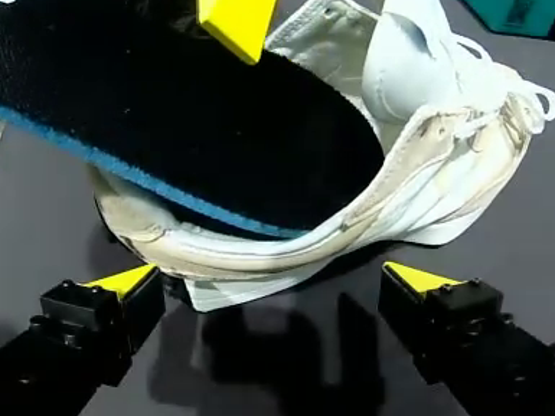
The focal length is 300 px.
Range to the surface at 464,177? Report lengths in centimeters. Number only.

14.3

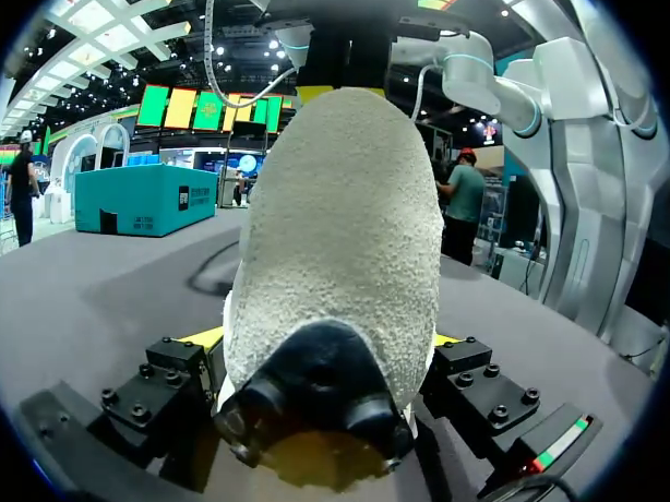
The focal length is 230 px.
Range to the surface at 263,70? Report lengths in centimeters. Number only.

408.2

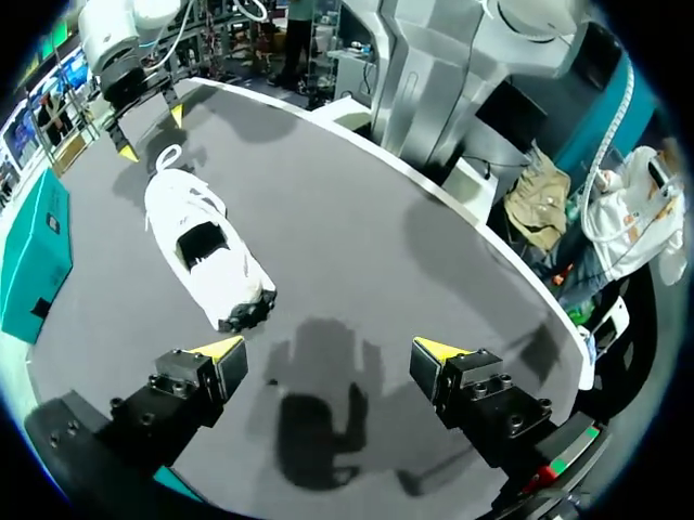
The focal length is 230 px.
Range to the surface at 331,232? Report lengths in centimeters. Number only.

32.4

